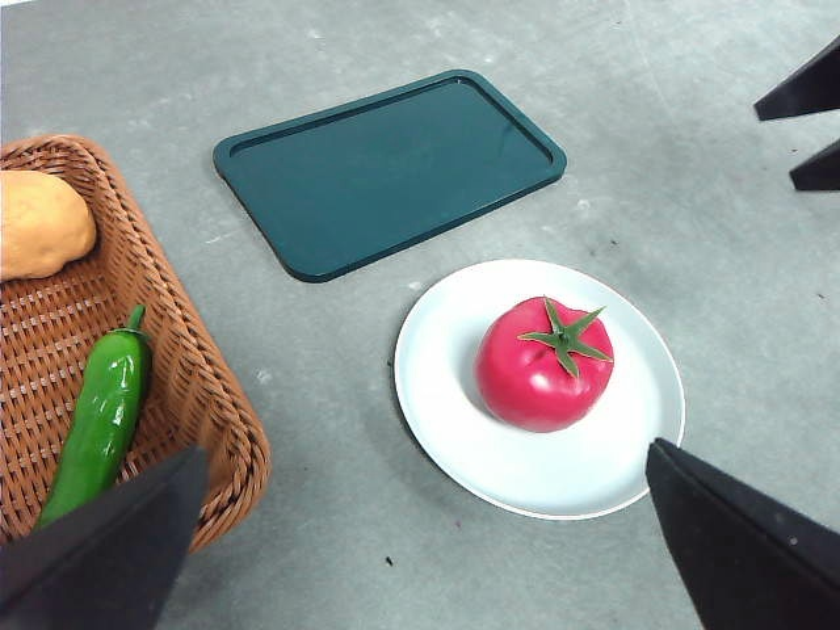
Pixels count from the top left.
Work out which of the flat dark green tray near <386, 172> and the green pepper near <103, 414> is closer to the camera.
The green pepper
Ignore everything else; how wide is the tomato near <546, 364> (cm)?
7.4 centimeters
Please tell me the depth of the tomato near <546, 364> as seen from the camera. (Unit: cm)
33.2 centimeters
